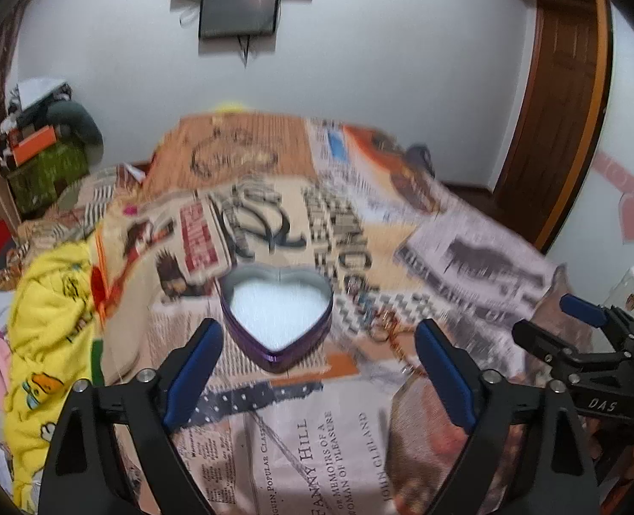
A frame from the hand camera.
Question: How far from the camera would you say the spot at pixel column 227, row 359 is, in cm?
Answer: 20.4 centimeters

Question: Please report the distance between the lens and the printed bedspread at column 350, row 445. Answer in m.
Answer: 0.159 meters

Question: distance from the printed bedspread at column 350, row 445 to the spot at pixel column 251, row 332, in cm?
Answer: 12.0 centimeters

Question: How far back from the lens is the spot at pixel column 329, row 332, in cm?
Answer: 24.2 centimeters

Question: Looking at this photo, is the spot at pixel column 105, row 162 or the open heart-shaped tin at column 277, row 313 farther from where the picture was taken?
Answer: The spot at pixel column 105, row 162

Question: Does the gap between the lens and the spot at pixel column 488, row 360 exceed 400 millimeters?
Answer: Nope

